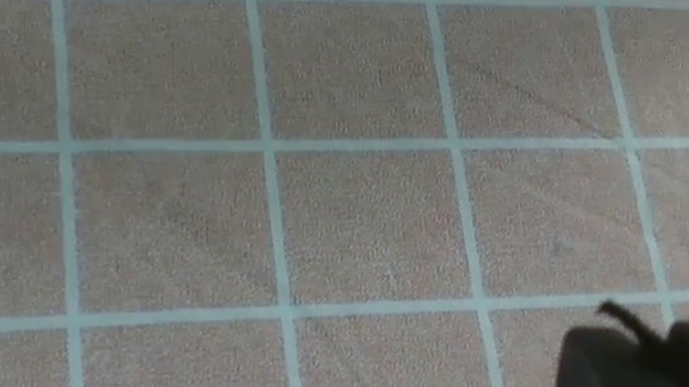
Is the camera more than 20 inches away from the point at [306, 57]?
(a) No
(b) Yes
a
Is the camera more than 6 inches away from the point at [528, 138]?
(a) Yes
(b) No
a
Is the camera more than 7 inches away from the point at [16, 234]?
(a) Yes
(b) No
a
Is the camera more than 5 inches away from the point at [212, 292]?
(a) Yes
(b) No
a
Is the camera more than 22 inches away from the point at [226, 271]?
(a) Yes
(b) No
b
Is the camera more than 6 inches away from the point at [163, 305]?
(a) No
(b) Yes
b
